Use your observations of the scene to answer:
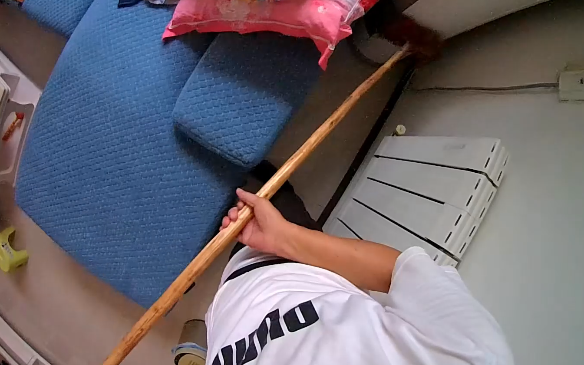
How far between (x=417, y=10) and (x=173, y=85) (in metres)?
0.93

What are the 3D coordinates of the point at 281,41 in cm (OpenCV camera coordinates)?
(-4.1, -48.1, 82.2)

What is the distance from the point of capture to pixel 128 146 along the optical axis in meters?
0.86

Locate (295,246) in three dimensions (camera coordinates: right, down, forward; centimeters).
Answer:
(0.4, 10.6, 43.7)

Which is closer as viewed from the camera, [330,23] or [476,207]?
[476,207]

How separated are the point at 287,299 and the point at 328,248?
0.12 metres

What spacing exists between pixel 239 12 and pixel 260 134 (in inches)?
15.74

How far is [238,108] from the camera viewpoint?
81.1cm

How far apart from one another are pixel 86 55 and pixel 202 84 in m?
0.60

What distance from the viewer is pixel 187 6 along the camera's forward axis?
720mm

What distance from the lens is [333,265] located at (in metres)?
0.42

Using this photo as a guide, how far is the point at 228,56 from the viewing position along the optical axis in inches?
31.20

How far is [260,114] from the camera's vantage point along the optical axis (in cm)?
82.0

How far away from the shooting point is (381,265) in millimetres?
389

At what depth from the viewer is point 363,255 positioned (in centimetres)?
39.9

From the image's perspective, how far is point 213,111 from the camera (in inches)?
31.72

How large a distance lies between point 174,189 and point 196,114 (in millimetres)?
283

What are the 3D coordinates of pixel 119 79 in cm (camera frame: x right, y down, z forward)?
(-66.6, -38.8, 80.7)

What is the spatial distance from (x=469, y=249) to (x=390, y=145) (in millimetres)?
502
